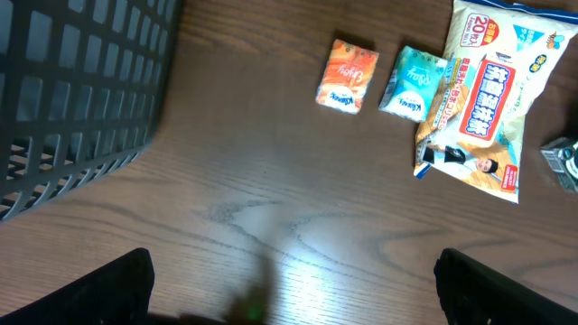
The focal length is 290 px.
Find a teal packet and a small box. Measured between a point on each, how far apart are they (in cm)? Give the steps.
Teal packet: at (420, 68), depth ≈ 32.5 cm
Small box: at (558, 152), depth ≈ 34.4 cm
Gap in the image plane ≈ 19.6 cm
Depth gap = 34.4 - 32.5 = 1.9 cm
Total distance = sqrt(gap in the image plane^2 + depth gap^2) = sqrt(19.6^2 + 1.9^2) = 19.7 cm
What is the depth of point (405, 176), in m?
0.38
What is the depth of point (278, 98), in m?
0.37
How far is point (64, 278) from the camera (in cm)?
41.8
